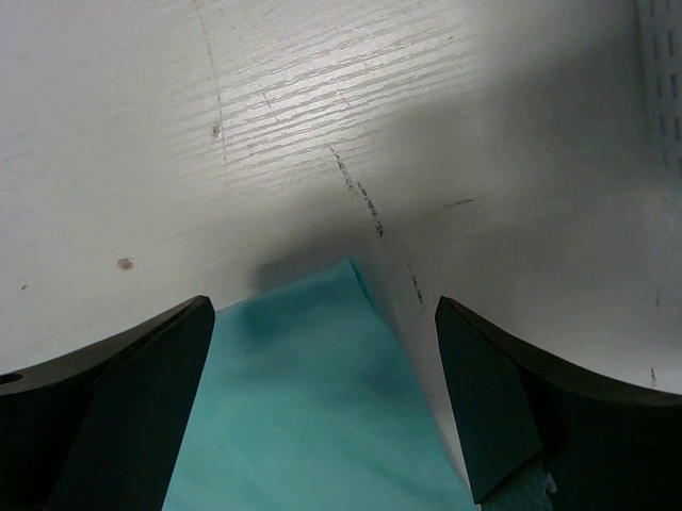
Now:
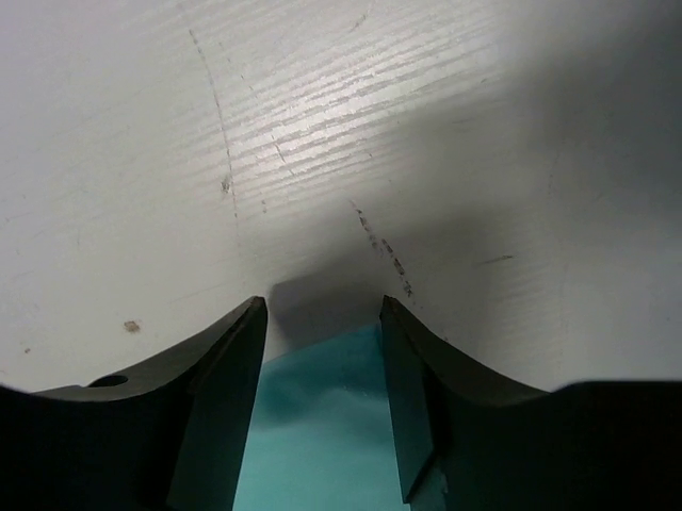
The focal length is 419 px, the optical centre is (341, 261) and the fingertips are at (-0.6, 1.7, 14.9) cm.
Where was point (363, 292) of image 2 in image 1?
[340, 231]
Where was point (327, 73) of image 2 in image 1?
[311, 27]
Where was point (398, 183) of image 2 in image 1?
[373, 131]
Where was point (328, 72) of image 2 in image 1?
[312, 26]
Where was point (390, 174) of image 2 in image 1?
[366, 122]
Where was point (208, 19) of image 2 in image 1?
out of view
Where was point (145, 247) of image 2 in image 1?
[139, 187]
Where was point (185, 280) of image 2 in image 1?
[176, 219]
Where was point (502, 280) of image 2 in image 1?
[463, 222]
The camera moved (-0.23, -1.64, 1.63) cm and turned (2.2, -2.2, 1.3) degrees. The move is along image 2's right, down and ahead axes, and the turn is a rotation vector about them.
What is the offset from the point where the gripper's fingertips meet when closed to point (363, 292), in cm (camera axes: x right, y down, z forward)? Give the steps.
In image 1: (340, 231)
Lens distortion: small
With the camera's turn undone = (340, 231) rotated by (-2.2, 2.2, -1.3) degrees = (356, 247)
Shift in y = 247 - 292 = -45 px
Pixels from centre = 247 - 261 = -14 px
Depth = (focal length × move down - pixels from centre × move ahead) / shift = (419 × (-1.64) - (-14) × 1.63) / (-45) = (-687.16 - (-22.82)) / (-45) = -664.34 / (-45) = 14.8 cm
Right of the camera = (x - centre x) × depth / focal length = (363 - 341) × 14.8 / 419 = 0.8 cm
Down from the camera = (y - centre y) × depth / focal length = (292 - 261) × 14.8 / 419 = 1.1 cm
Offset = (right, down, depth) - fingertips = (0.8, 1.1, 14.8) - (-0.6, 1.7, 14.9) = (1.4, -0.6, -0.1) cm
Would closing now pinch that exact spot? yes
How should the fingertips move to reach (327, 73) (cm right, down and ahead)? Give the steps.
In image 1: (311, 27)
Lens distortion: small, but there's too little parallax to triangulate reliably
Depth ≈ 13.0 cm
Right of the camera = (x - centre x) × depth / focal length = (327 - 341) × 13.0 / 419 = -0.4 cm
Down from the camera = (y - centre y) × depth / focal length = (73 - 261) × 13.0 / 419 = -5.8 cm
Offset = (right, down, depth) - fingertips = (-0.4, -5.8, 13.0) - (-0.6, 1.7, 14.9) = (0.2, -7.5, -1.9) cm
Would closing now pinch that exact spot? no
